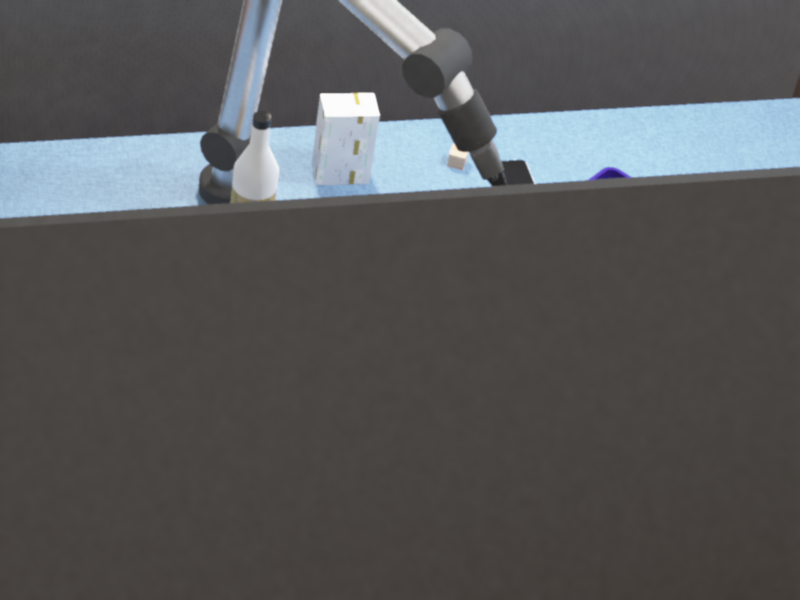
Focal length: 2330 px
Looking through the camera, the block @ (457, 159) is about 14.0 feet away.
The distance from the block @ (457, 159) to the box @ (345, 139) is 0.8 feet.
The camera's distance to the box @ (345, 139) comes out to 13.6 feet.
